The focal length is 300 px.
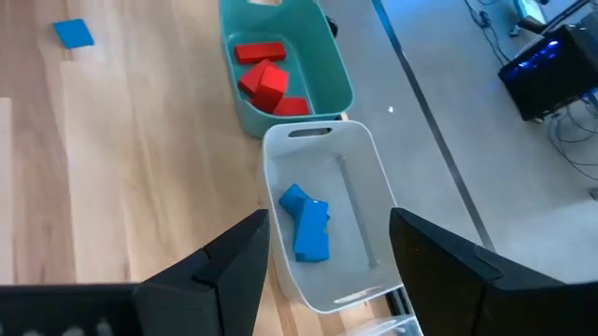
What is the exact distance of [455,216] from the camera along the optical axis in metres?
1.66

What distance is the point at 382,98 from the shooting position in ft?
5.94

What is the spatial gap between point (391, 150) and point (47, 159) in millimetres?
1554

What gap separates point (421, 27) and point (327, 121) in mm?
2334

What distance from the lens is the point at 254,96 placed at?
402 millimetres

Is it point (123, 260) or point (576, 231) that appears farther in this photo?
point (576, 231)

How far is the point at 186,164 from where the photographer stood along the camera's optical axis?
362 mm

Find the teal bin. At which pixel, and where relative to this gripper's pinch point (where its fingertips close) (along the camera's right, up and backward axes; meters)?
(320, 82), offset (0.011, 0.145, -0.336)

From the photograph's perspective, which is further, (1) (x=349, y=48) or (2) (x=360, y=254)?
(1) (x=349, y=48)

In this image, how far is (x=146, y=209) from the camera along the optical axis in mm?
328

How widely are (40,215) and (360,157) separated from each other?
1.143 ft

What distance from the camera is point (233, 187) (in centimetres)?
37.5

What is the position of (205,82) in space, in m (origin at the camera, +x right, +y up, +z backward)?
(-0.137, 0.119, -0.416)

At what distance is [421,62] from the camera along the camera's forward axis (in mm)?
2106

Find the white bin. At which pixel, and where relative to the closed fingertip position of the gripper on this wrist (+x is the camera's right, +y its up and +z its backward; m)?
(326, 224), offset (0.015, -0.047, -0.250)

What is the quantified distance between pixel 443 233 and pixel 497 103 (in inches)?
104.08

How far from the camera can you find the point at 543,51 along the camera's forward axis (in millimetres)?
2169

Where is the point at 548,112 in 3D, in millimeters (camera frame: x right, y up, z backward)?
(1800, 418, -2218)

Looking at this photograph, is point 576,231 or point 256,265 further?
point 576,231
